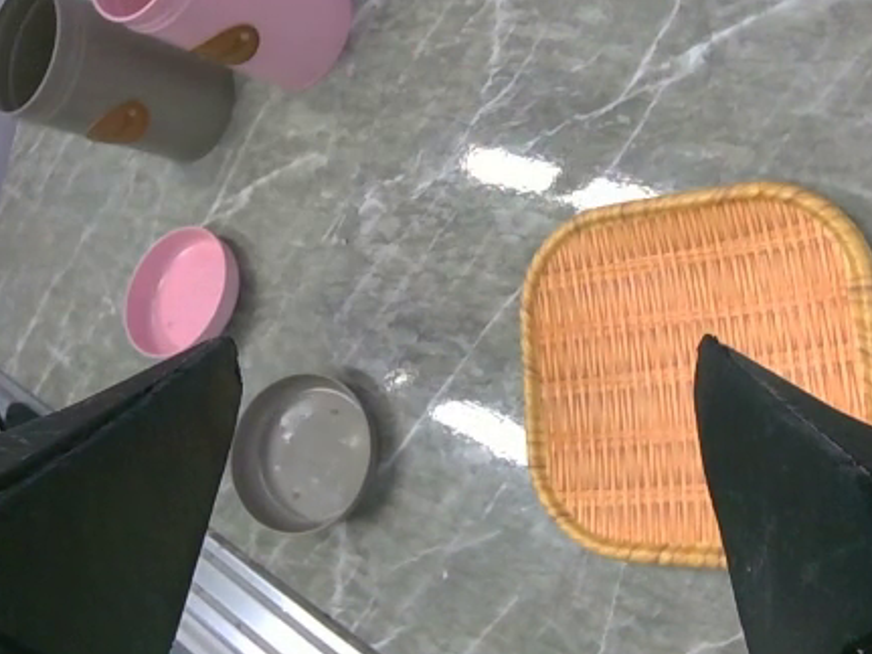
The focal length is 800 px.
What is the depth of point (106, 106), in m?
0.593
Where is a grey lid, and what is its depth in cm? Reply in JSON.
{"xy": [306, 440], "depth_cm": 58.2}
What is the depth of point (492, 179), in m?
0.538
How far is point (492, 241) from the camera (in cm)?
53.1
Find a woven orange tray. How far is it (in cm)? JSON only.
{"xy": [755, 264], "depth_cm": 42.6}
